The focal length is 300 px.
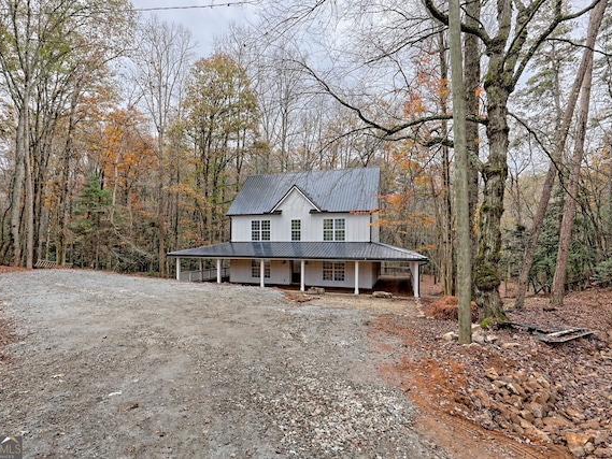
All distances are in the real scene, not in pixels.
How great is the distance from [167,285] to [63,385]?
385 inches

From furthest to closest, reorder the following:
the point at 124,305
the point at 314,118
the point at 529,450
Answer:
the point at 314,118 → the point at 124,305 → the point at 529,450

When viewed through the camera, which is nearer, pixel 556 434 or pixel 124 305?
pixel 556 434

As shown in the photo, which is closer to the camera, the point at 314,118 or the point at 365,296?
the point at 365,296

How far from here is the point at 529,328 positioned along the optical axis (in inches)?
248

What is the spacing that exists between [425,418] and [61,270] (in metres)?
17.7

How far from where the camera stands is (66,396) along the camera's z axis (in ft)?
11.5

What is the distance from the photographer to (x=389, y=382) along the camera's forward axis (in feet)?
13.9

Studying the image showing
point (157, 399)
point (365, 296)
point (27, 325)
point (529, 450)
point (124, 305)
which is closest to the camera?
point (529, 450)

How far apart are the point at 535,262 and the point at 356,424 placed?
1742cm

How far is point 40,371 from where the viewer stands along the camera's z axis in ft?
13.5

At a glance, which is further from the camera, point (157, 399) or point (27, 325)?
point (27, 325)

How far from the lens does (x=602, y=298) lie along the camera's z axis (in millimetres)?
11936

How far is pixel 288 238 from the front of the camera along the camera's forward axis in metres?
17.2

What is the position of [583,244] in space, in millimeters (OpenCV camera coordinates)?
(13796, 747, 15195)

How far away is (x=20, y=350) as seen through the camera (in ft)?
15.7

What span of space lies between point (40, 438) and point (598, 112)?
852 inches

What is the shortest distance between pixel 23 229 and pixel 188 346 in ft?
69.3

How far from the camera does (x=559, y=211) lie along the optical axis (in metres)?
15.4

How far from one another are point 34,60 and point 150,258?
12202 mm

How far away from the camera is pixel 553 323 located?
738 centimetres

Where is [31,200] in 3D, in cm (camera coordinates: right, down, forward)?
(-1377, -146, 1452)

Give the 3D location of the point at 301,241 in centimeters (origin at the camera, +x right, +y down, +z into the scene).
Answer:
(-27, 67, 1694)
